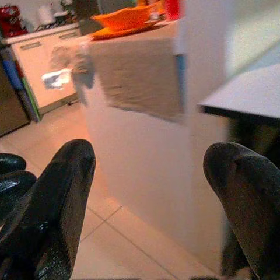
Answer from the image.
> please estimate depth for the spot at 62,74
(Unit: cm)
80.9 cm
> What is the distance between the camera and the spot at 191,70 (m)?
0.457 m
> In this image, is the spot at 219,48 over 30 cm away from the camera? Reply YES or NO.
YES
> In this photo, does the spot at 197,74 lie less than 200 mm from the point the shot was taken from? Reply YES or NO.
NO
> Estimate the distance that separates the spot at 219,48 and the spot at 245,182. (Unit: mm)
375 mm
